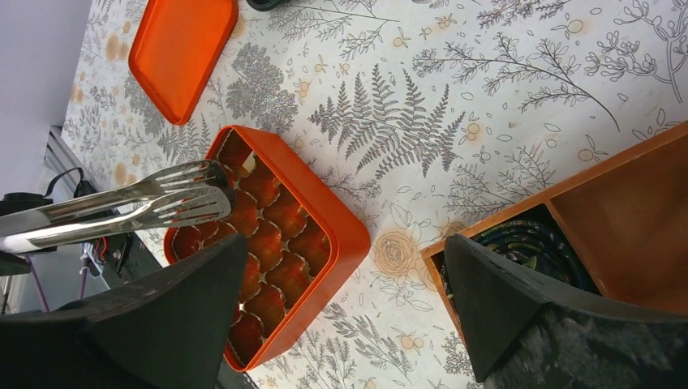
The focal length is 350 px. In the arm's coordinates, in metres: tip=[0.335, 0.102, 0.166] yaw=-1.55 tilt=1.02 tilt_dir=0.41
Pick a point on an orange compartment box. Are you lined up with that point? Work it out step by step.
Orange compartment box: at (309, 238)
Spot straight below the gripper: (452, 226)
Offset right in the image ~ -0.120 m
Offset up in the image ~ -0.012 m
Image right, in the arm's axes = (cos(yaw), sin(yaw)) = (cos(-1.55), sin(-1.55)) = (0.021, -1.000)
Image up, in the arm's axes = (-sin(yaw), cos(yaw)) = (1.000, 0.021)
Move = offset right * image right + offset up * image up = -0.120 * (0.021, -1.000) + (-0.012) * (1.000, 0.021) = (-0.015, 0.120) m
Target = tip + move = (0.335, 0.102) + (-0.015, 0.120) = (0.320, 0.222) m
Distance to move = sqrt((-0.015)**2 + 0.120**2) = 0.121 m
Lined up (within 0.02 m)? 0.121 >= 0.02, so no
